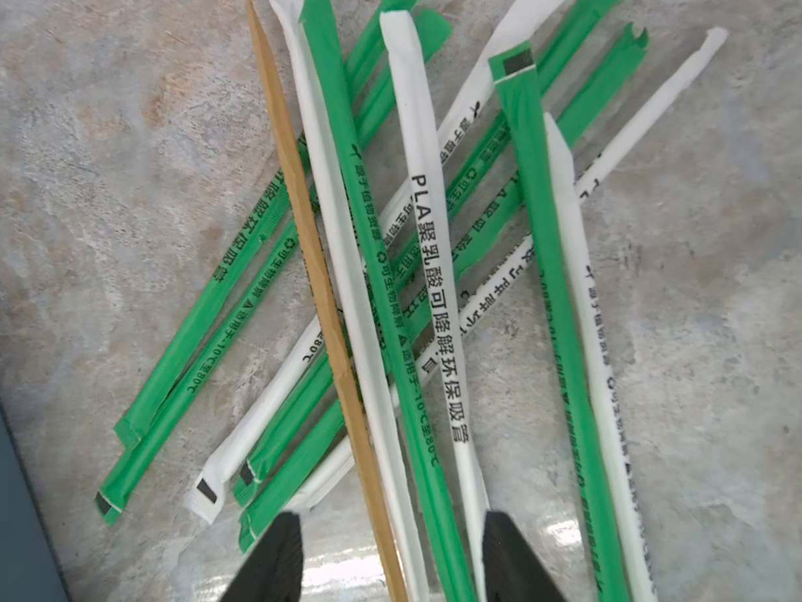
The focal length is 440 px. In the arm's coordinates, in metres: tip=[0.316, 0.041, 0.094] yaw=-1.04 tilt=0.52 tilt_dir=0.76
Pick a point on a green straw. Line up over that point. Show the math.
Green straw: pixel (513, 69)
Spot straight below the gripper: (429, 443)
Offset right in the image ≈ 0.030 m
Offset up in the image ≈ 0.123 m
Image right, in the arm's axes = (cos(yaw), sin(yaw)) = (cos(-1.04), sin(-1.04)) = (0.506, -0.862)
Image up, in the arm's axes = (-sin(yaw), cos(yaw)) = (0.862, 0.506)
Move = offset right * image right + offset up * image up = 0.030 * (0.506, -0.862) + 0.123 * (0.862, 0.506) = (0.121, 0.036) m
Goal = tip + move = (0.316, 0.041) + (0.121, 0.036) = (0.437, 0.077) m
Length of the move = sqrt(0.121^2 + 0.036^2) = 0.126 m
Lined up to begin with (within 0.02 m)? 0.126 >= 0.02, so no
